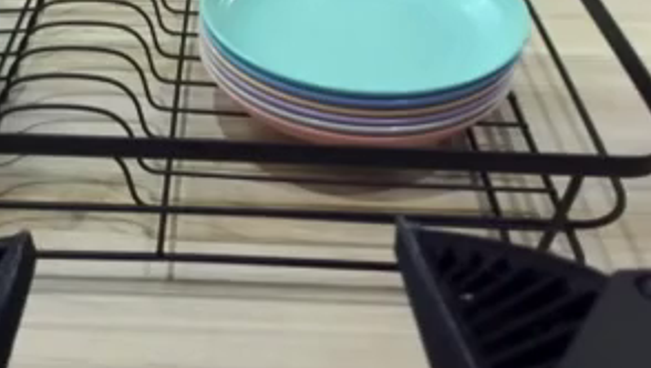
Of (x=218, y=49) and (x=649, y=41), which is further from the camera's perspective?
(x=649, y=41)

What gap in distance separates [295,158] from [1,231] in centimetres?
16.9

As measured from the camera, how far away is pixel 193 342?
0.346 meters

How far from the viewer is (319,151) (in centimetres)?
30.6

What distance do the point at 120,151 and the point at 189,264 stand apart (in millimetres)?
98

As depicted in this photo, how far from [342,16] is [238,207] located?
13.8 centimetres

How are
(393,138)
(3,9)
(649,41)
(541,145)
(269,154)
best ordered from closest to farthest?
(269,154) → (393,138) → (541,145) → (3,9) → (649,41)

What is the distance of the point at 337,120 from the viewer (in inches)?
15.29

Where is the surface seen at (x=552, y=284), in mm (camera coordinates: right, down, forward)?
(42, 19, 163)

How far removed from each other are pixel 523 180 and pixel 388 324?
0.128m

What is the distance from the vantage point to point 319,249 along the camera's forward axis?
39.5 cm

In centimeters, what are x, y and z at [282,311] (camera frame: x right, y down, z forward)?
(-2.0, 5.7, 36.4)

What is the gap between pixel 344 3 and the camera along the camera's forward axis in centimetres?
48.4

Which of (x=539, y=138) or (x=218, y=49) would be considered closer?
(x=218, y=49)

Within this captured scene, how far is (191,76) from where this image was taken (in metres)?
0.485

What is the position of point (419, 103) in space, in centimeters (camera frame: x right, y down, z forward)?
(4.2, -3.8, 38.6)

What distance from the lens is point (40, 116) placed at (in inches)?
17.72

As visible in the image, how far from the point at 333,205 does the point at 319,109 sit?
5.6 cm

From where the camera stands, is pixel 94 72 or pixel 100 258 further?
pixel 94 72

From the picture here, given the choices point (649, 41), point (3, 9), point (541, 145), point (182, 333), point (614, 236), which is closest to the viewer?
point (182, 333)

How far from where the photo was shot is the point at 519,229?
37.7cm

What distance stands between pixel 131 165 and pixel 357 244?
0.128m

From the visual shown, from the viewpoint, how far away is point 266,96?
1.296 feet
